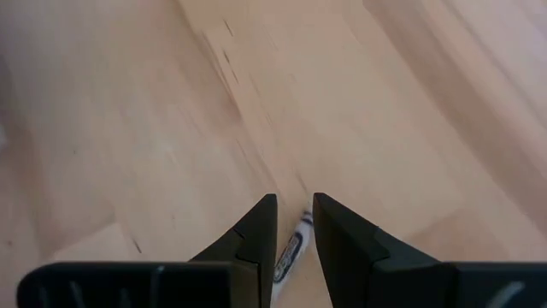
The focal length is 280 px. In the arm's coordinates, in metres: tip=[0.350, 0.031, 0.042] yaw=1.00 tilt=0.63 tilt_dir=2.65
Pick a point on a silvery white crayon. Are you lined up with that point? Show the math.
Silvery white crayon: pixel (299, 240)
Where the gripper would land if it went straight down: (296, 211)
Error right in the picture ~ 0.002 m
Error up in the picture ~ -0.016 m
Picture right, in the arm's axes = (cos(yaw), sin(yaw)) = (cos(1.00), sin(1.00)) = (0.540, 0.841)
Picture up, in the arm's axes = (-sin(yaw), cos(yaw)) = (-0.841, 0.540)
Move = error right * picture right + error up * picture up = 0.002 * (0.540, 0.841) + (-0.016) * (-0.841, 0.540) = (0.015, -0.007) m
Target = tip + move = (0.350, 0.031) + (0.015, -0.007) = (0.365, 0.024) m
Length of the move = sqrt(0.015**2 + (-0.007)**2) = 0.017 m
Lined up (within 0.02 m)? 0.017 < 0.02, so yes
